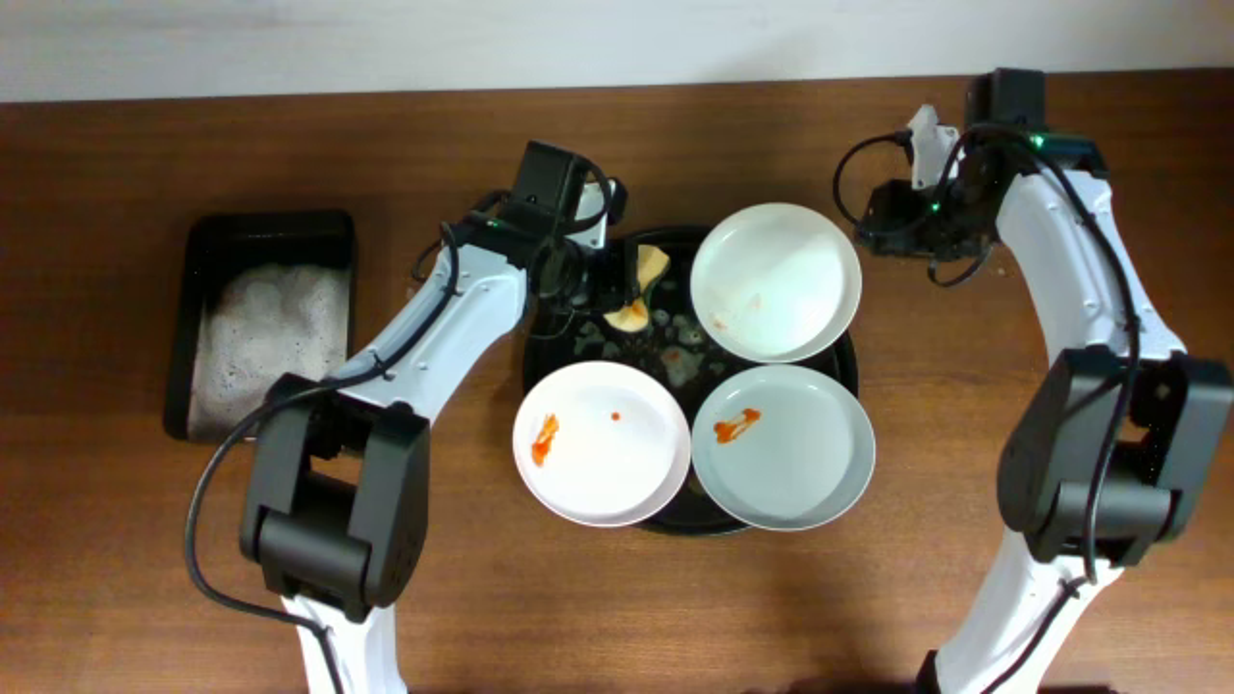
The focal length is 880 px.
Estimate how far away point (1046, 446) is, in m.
0.512
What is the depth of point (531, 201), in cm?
71.0
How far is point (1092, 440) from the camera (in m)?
0.502
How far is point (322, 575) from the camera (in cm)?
50.7
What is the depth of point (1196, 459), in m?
0.502
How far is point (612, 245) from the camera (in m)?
0.810
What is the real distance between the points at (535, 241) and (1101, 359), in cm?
38.0
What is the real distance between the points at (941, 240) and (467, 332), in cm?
45.3
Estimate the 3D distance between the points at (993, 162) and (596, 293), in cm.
34.9
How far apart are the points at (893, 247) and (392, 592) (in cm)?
53.3
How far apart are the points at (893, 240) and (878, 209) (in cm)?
4.3
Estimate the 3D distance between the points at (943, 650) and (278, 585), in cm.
49.6
